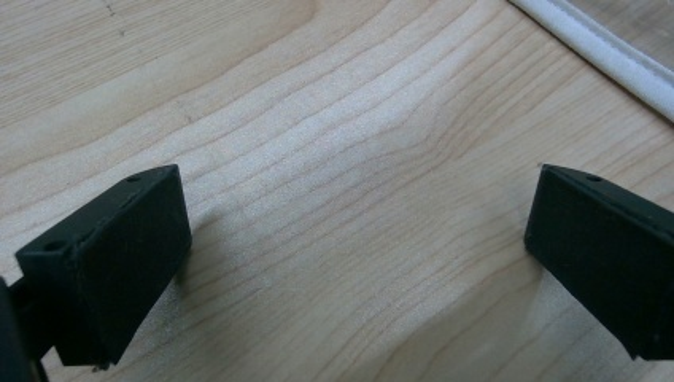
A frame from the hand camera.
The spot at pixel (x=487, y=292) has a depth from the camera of 0.091 m.
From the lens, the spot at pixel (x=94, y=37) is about 0.120 m away.
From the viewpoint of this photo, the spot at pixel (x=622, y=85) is 0.116 m away.
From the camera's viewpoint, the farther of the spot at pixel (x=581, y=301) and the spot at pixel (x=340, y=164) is the spot at pixel (x=340, y=164).
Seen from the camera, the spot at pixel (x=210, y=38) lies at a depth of 0.121 m.
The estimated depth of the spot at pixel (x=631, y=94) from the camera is 0.116 m.
